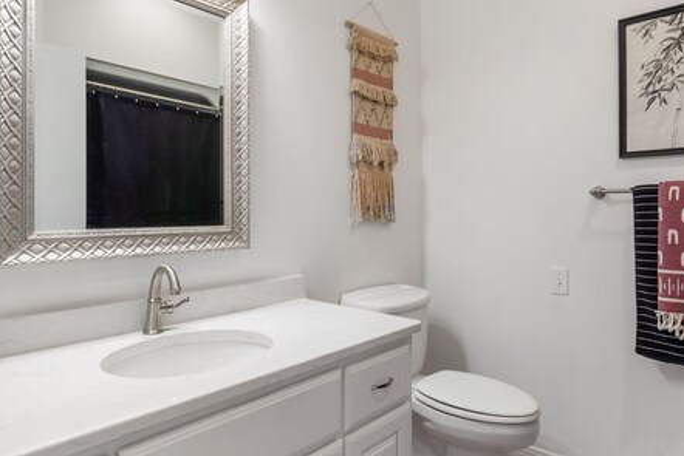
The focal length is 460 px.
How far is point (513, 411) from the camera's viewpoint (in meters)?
1.57

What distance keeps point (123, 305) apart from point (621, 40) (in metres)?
1.99

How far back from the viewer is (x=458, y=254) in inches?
89.6

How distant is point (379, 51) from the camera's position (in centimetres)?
206

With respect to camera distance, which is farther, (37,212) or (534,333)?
(534,333)

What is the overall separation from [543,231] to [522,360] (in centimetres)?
59

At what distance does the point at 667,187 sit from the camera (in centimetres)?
162

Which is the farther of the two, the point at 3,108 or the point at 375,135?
the point at 375,135

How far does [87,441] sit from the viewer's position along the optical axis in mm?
714

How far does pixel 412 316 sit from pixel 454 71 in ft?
3.96

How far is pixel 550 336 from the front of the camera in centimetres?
202

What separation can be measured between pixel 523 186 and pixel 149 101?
1.56 m

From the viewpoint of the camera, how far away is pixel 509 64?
206cm

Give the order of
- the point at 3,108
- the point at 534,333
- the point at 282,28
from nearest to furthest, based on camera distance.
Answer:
the point at 3,108 < the point at 282,28 < the point at 534,333

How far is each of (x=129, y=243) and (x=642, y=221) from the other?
1744 millimetres

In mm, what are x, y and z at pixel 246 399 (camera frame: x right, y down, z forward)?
(-197, 351, 961)

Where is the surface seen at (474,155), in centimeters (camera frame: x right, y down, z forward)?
(63, -35, 220)

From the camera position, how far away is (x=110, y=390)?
877 millimetres

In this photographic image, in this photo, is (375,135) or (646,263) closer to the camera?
(646,263)

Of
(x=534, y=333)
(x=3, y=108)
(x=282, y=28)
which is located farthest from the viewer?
(x=534, y=333)

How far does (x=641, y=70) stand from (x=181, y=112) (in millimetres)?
1676

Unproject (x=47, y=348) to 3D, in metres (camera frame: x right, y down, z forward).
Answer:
(-0.72, 0.29, 1.12)

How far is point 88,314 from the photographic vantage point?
1.19 m
